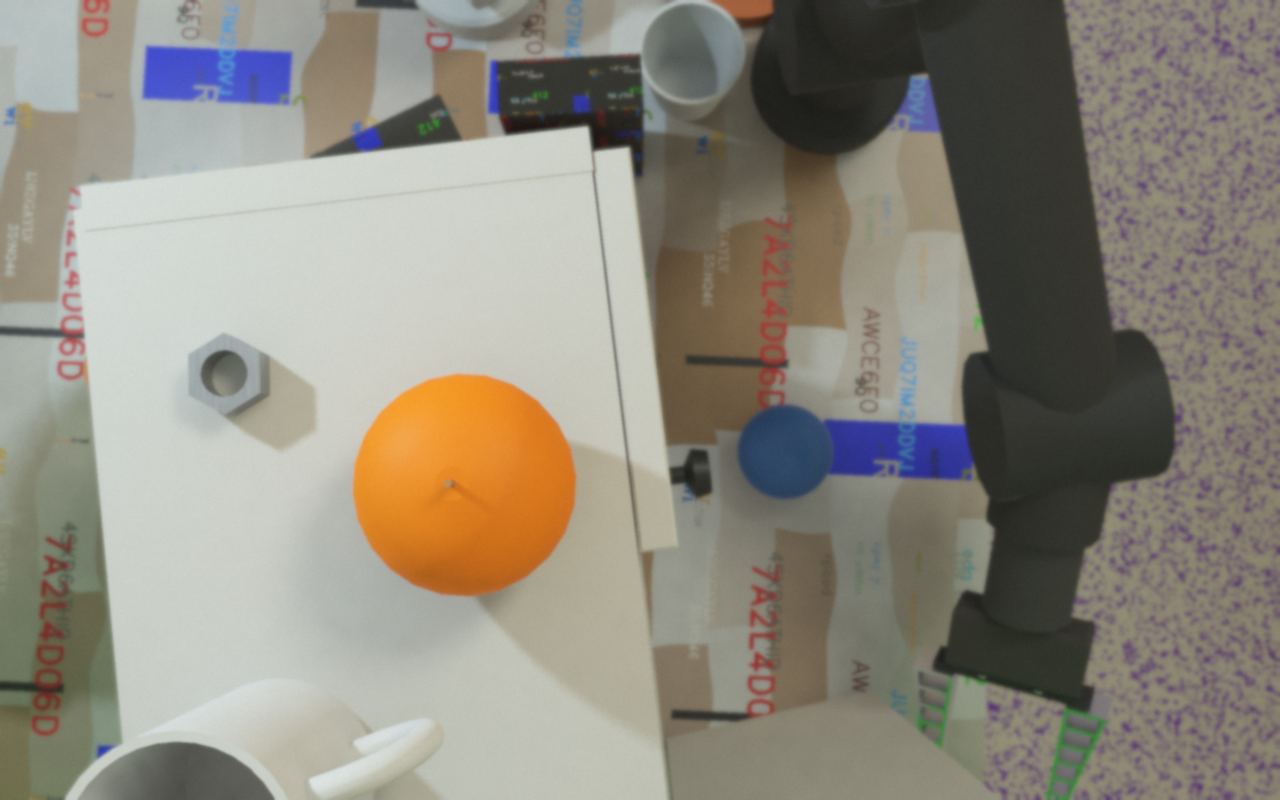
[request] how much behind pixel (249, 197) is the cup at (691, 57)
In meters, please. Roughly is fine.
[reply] roughly 0.50 m
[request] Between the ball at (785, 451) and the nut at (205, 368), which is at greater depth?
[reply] the ball
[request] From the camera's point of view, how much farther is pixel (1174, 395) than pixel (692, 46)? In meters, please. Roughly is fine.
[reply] roughly 0.92 m
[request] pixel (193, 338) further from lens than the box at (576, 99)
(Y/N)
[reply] N
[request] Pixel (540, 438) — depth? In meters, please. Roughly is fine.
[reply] roughly 0.45 m
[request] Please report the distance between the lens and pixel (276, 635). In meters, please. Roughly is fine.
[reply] roughly 0.50 m
